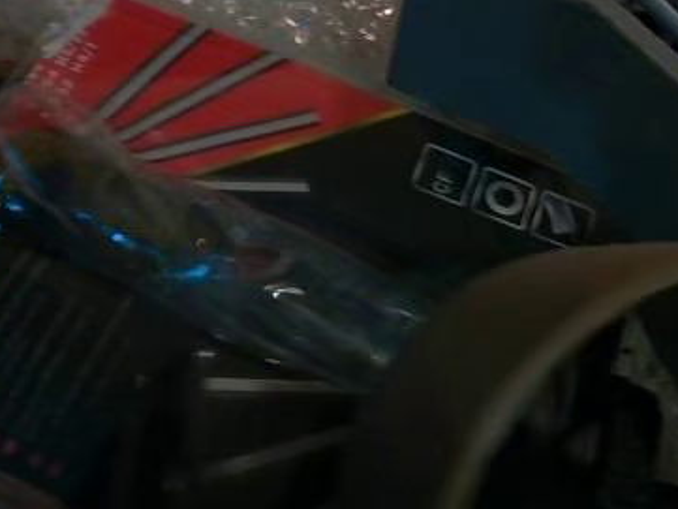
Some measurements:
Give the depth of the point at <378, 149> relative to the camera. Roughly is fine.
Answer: Roughly 15 centimetres
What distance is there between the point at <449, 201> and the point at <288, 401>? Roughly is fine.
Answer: Roughly 7 centimetres
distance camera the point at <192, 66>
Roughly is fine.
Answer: Roughly 16 centimetres
